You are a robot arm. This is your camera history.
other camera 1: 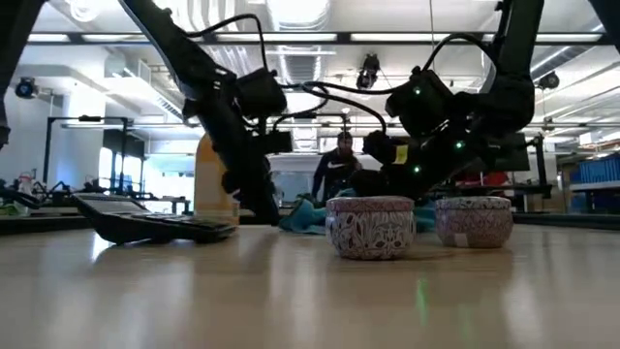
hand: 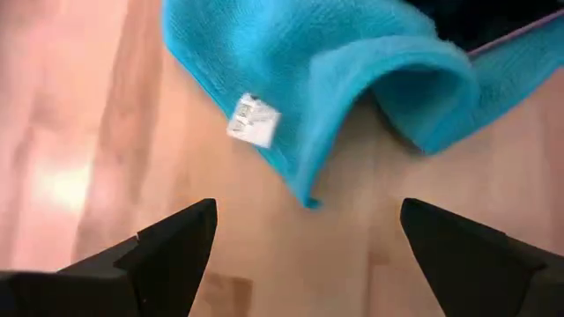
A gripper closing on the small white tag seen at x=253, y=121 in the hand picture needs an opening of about 0.8 inches.
